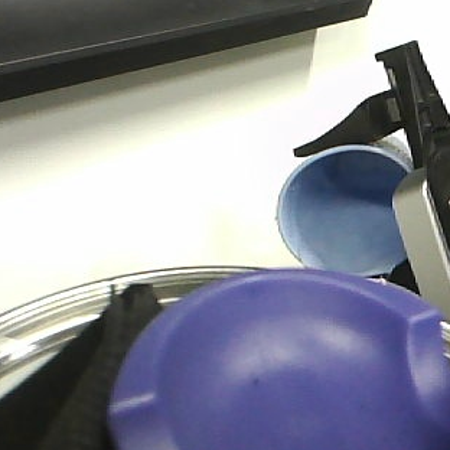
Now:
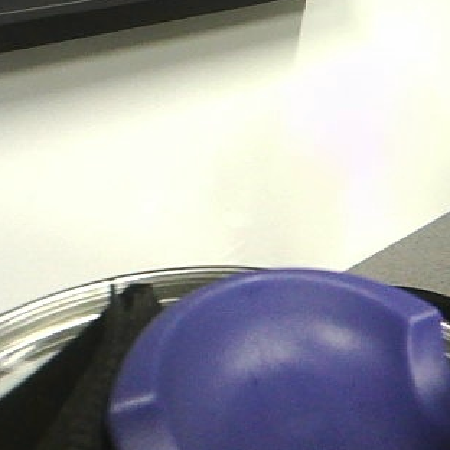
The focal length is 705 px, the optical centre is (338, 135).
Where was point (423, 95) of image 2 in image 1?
hidden
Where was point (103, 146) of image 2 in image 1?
[123, 181]
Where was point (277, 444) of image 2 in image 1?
moved
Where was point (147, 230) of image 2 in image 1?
[168, 261]
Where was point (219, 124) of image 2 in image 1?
[235, 156]
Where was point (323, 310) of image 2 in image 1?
moved
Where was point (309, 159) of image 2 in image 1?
hidden
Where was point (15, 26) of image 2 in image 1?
[38, 70]
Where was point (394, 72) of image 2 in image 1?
hidden
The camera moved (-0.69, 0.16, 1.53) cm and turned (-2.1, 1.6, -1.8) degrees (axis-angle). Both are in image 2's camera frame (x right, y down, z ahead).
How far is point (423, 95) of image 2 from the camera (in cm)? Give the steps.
Same point in image 1: hidden, so can't triangulate
Estimated depth ~ 76.1 cm
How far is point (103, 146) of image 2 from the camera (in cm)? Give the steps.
Same point in image 1: (123, 181)
Lens distortion: small
With the camera's turn undone = (123, 181) rotated by (2.1, -1.6, 1.8) degrees = (101, 148)
Parallax in x = 101 - 103 = -2 px, too small to triangulate
Estimated depth ~ 52.0 cm
